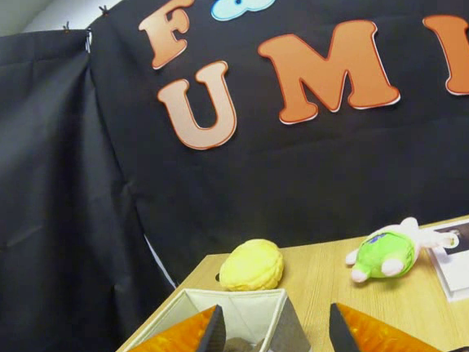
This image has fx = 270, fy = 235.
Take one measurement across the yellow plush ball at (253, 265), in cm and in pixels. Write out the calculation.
Physical size ≈ 14.5 cm
Edge pixels: (222, 265), (283, 265)
Size in pixels = 283 - 222 = 61 px
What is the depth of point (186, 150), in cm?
92.6
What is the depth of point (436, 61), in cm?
57.3
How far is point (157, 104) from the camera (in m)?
0.890
